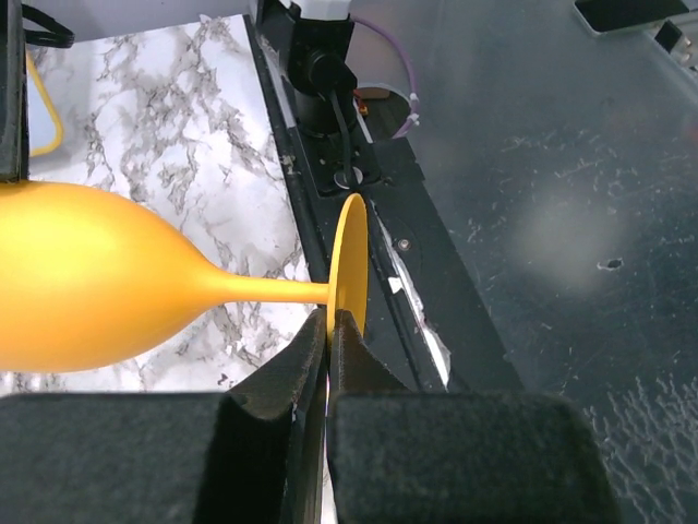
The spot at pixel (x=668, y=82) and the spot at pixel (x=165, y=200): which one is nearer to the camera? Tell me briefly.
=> That's the spot at pixel (x=165, y=200).
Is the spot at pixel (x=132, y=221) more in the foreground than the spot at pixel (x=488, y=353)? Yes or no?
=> Yes
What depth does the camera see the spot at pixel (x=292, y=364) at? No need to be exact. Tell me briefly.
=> Looks like 0.10 m.
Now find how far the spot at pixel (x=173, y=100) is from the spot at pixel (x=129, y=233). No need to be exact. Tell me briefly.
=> They're about 0.44 m apart.
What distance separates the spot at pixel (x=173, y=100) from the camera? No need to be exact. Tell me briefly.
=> Maybe 0.53 m.
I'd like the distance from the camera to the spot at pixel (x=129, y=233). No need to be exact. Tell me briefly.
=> Close to 0.16 m.
